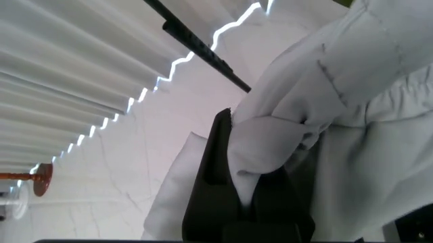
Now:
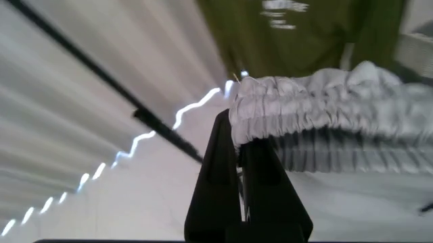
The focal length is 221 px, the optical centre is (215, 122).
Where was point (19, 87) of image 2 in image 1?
[58, 10]
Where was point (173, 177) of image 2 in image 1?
[211, 101]
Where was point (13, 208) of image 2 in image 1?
[79, 124]
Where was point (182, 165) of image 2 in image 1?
[219, 88]
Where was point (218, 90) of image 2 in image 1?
[259, 5]
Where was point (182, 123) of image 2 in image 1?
[219, 45]
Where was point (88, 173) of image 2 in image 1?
[133, 98]
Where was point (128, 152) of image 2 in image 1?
[167, 76]
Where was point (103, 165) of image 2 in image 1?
[145, 89]
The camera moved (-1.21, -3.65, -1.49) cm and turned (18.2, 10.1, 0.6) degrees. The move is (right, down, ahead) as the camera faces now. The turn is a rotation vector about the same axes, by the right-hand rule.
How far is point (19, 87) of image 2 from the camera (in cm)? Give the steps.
Match in image 1: (58, 10)
Lens distortion: small
Corrected for the turn = (58, 10) rotated by (-18.2, -10.1, -0.6) degrees = (12, 80)
Parallax in x = 12 - 19 = -7 px, too small to triangulate
Estimated depth ≈ 99.9 cm
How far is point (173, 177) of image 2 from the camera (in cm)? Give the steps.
Match in image 1: (211, 101)
Lens distortion: small
Corrected for the turn = (211, 101) rotated by (-18.2, -10.1, -0.6) degrees = (171, 173)
Parallax in y = 173 - 177 = -4 px, too small to triangulate
Estimated depth ≈ 131.7 cm
